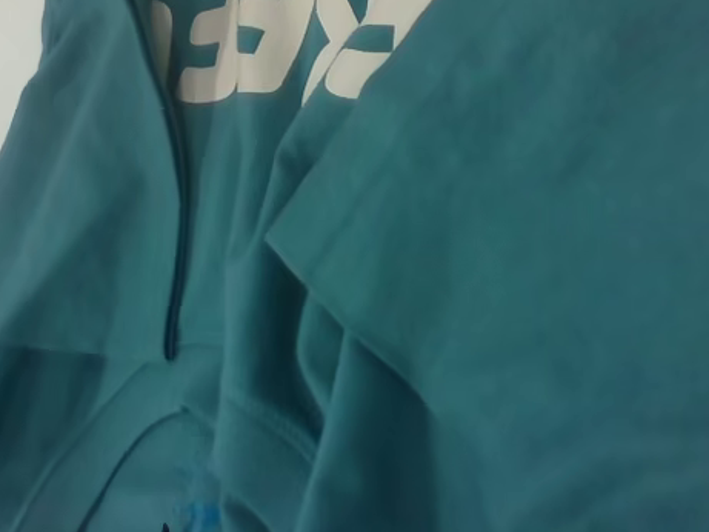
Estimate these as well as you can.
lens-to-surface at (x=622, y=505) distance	20.3 cm
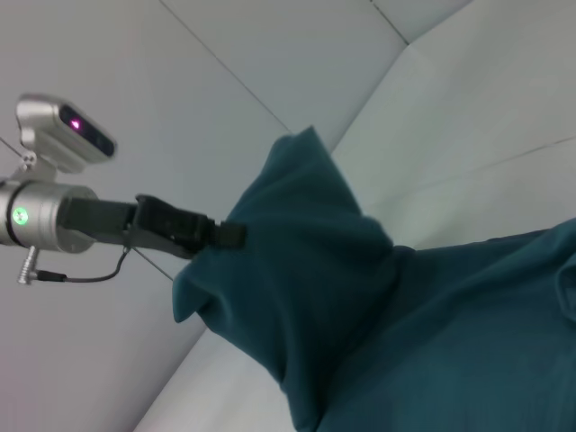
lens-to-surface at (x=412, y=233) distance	61.8 cm
